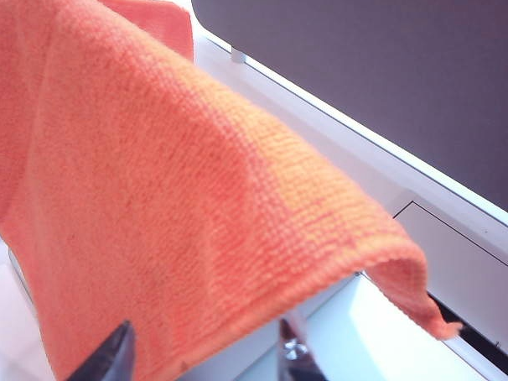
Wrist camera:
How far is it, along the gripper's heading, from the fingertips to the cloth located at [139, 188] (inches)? Around 2.2 inches to go.
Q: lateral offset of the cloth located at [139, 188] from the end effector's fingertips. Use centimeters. Close to 3.1 centimeters to the left.
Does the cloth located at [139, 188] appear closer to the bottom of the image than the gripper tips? No.
